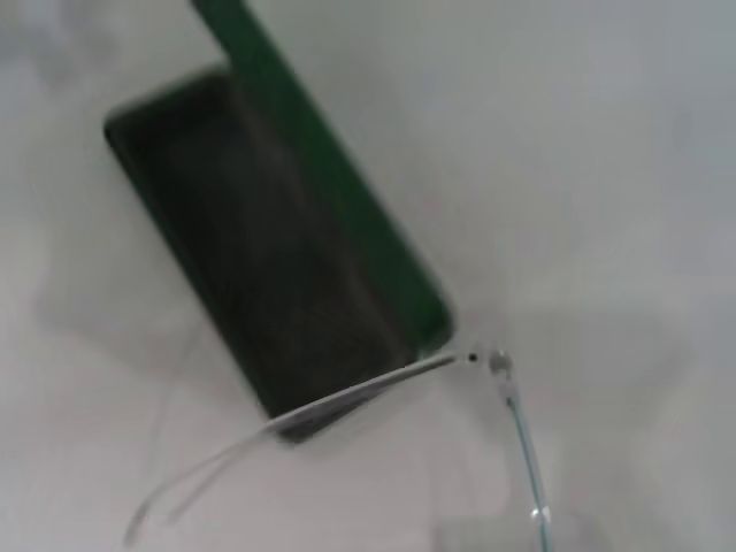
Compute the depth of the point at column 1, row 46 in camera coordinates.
30.7 centimetres
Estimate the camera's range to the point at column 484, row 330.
29.4 centimetres
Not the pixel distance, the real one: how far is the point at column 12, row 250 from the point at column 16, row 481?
9.0 centimetres
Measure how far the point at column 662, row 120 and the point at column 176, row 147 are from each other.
22.8 centimetres
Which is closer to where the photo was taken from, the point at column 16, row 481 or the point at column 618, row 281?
the point at column 16, row 481
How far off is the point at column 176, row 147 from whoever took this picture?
28.8 centimetres
